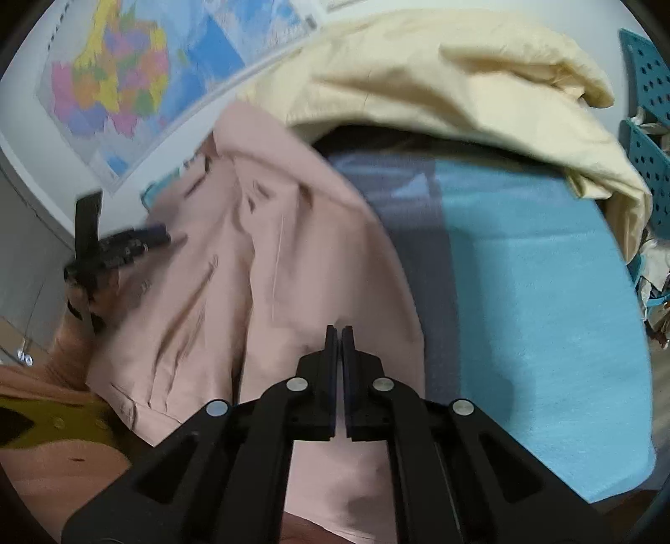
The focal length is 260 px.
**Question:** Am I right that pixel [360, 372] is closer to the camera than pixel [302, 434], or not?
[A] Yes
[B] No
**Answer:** B

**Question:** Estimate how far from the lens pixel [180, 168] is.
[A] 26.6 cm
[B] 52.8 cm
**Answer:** B

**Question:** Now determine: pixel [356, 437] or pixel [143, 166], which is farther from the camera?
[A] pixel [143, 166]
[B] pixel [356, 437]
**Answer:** A

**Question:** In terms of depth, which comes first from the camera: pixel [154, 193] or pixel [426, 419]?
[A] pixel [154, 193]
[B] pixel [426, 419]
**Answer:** B

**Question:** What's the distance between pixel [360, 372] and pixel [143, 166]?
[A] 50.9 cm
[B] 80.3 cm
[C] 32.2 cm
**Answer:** B

